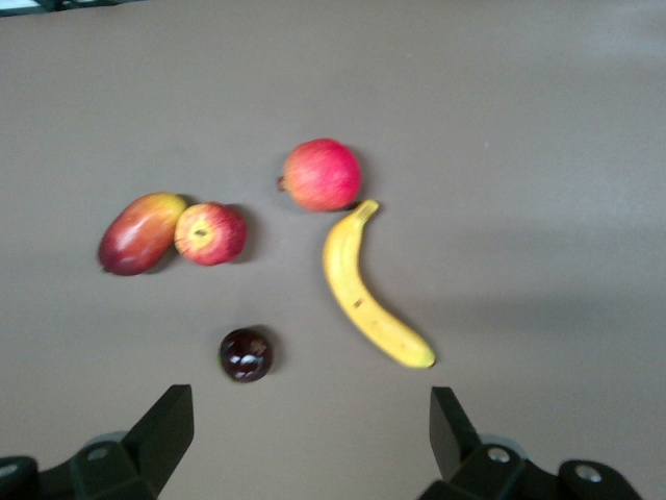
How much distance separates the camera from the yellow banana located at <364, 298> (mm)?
427 mm.
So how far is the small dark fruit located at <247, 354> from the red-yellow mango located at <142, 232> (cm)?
17.5 cm.
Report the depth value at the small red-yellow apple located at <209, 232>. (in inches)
16.3 in.
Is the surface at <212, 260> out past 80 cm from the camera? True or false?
False.
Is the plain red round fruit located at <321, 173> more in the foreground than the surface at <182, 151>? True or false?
True.
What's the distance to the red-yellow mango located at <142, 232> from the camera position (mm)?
437 mm.
